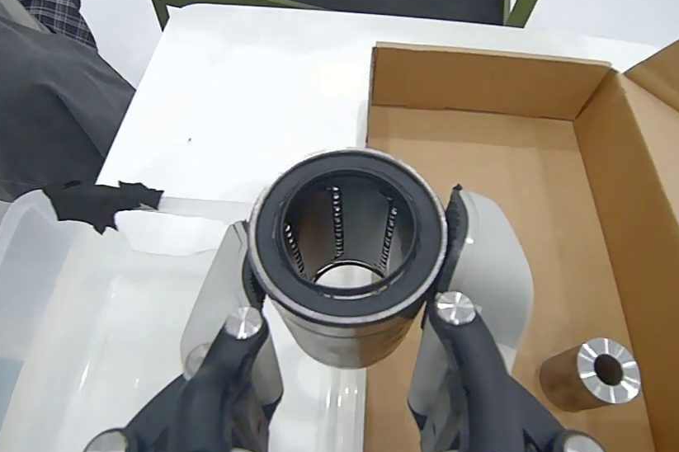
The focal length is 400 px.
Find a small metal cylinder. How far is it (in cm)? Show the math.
Position in the image: (598, 373)
Endpoints: (541, 383), (636, 366)
Size in pixels = sqrt((636 - 541)^2 + (383 - 366)^2) = 97 px
Real size ≈ 6.0 cm
Distance = focal length * real size / size in pixels = 400 * 6.0 / 97 = 24.7 cm
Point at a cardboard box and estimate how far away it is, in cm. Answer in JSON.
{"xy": [671, 224], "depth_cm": 26.2}
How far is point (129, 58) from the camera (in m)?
1.14
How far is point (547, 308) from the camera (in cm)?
29.2
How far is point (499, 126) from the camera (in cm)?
37.4
